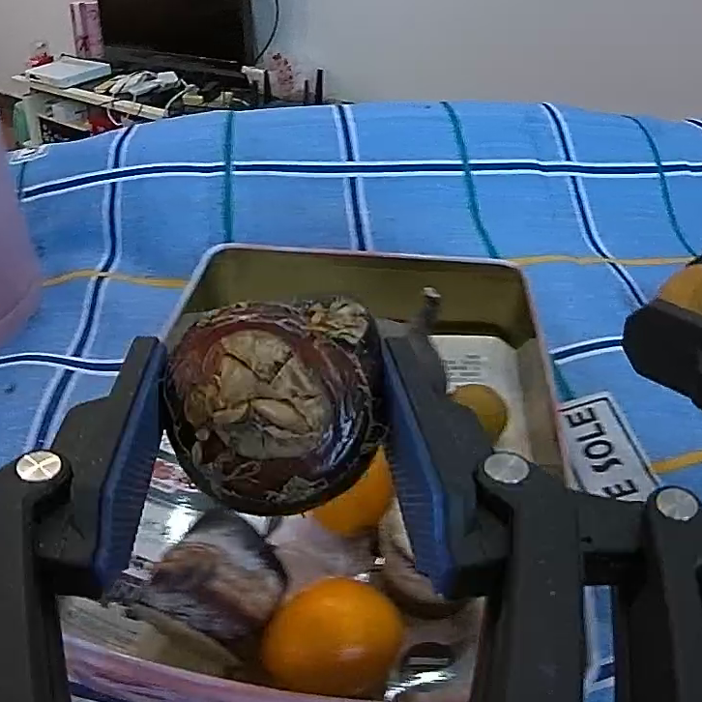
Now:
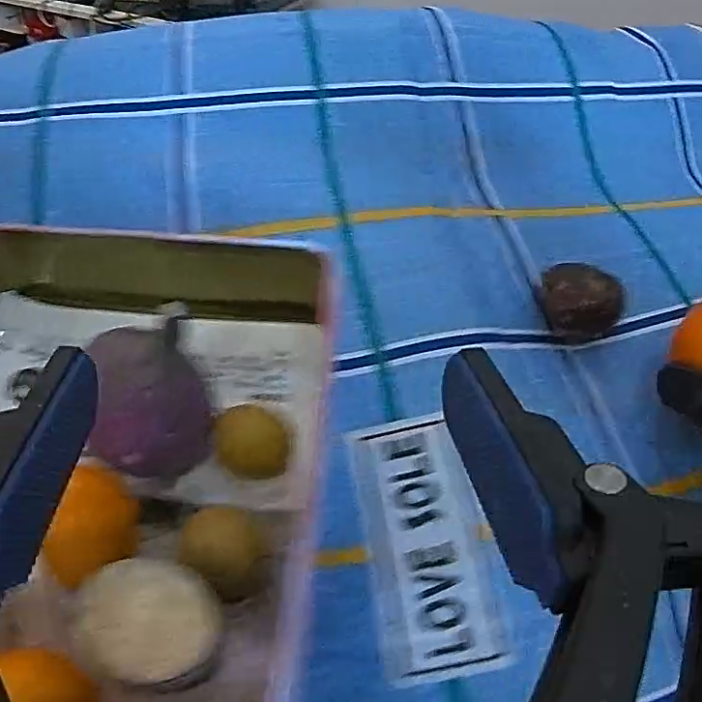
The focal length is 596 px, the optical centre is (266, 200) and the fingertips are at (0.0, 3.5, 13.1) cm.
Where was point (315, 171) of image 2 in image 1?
[467, 228]
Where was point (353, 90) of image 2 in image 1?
[492, 165]
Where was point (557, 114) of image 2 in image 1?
[647, 187]
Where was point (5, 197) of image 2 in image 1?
[192, 238]
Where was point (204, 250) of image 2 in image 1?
[419, 269]
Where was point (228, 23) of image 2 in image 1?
[380, 108]
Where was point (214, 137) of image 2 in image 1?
[382, 198]
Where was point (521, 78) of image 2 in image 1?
[618, 159]
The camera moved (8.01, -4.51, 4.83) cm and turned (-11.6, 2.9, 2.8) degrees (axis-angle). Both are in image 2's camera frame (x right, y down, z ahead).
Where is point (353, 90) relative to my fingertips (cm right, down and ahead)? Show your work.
Same point in image 1: (492, 165)
Lens distortion: too large to triangulate
Estimated depth ≈ 32.3 cm
Right of the camera ≈ 4.8 cm
Down from the camera ≈ -6.1 cm
From the fingertips = (right, down, depth) - fingertips = (4.8, -6.1, 32.3) - (0.0, 3.5, 13.1) = (4.8, -9.6, 19.2) cm
Between the fingers? no
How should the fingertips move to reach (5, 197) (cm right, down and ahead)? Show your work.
Same point in image 1: (192, 238)
Lens distortion: too large to triangulate
Estimated depth ≈ 30.4 cm
Right of the camera ≈ -14.3 cm
Down from the camera ≈ -0.1 cm
From the fingertips = (right, down, depth) - fingertips = (-14.3, -0.1, 30.4) - (0.0, 3.5, 13.1) = (-14.3, -3.6, 17.3) cm
Between the fingers? no
